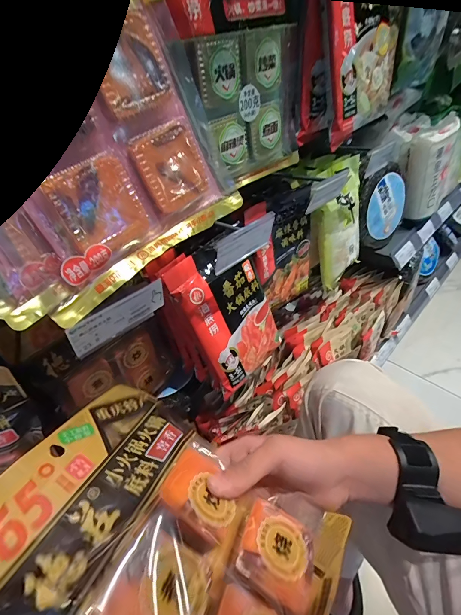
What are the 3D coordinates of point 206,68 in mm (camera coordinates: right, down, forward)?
(-24, -237, 316)

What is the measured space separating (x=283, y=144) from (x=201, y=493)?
433 mm

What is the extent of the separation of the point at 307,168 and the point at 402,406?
0.504 m

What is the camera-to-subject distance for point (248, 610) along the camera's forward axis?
19.3 cm

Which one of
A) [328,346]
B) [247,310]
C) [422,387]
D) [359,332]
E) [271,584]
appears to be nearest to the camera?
[271,584]

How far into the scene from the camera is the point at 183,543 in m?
0.204

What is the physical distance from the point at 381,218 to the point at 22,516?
85.1 centimetres

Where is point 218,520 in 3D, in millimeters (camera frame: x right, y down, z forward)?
(-9, 153, 229)

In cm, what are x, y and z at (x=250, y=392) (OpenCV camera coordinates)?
(4.2, 17.4, 65.2)

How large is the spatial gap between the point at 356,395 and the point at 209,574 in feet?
0.835

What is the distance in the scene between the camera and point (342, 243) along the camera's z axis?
675mm

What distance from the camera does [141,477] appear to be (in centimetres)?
23.3

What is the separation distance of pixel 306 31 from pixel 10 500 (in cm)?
55.0

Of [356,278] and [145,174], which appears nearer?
[145,174]

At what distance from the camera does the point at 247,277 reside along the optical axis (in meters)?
0.494

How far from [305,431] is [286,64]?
18.95 inches

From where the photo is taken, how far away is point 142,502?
0.217 metres

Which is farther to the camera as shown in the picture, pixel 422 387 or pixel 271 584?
pixel 422 387

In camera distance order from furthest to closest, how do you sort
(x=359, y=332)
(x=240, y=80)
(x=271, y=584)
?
(x=359, y=332), (x=240, y=80), (x=271, y=584)

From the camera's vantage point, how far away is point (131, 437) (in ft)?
0.874

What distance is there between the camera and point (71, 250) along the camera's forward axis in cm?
22.6

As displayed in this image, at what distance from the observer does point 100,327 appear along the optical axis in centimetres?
28.2

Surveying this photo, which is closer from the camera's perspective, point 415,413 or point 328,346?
point 415,413
